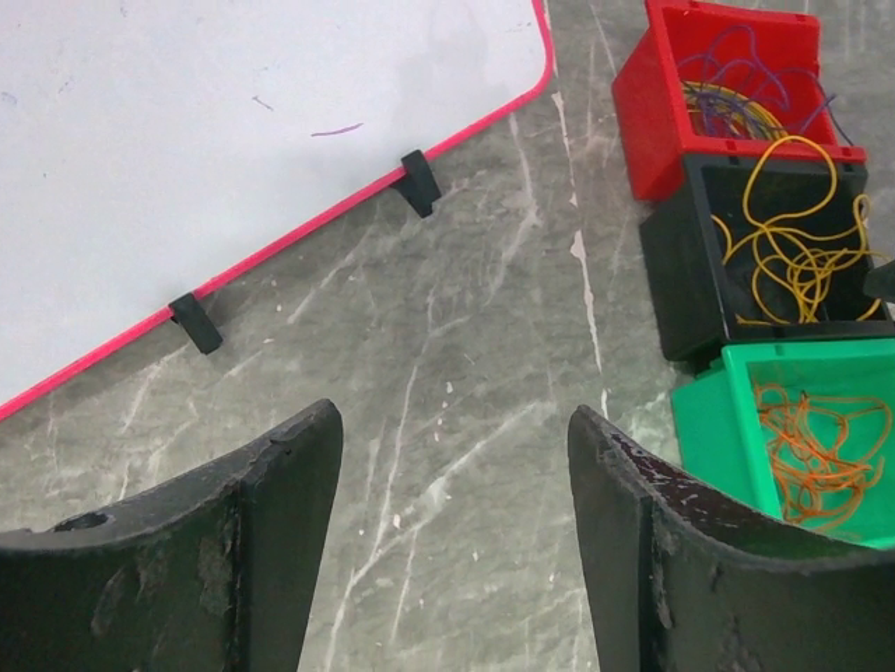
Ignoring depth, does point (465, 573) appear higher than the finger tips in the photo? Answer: no
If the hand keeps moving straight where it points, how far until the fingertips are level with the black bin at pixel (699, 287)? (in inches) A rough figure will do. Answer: ~7 in
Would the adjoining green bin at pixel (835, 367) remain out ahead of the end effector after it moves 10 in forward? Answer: no
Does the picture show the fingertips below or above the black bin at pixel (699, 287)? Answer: below
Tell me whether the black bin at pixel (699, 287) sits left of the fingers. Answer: no
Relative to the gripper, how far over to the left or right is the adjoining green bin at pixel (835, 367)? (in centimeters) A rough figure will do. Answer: 23 cm right
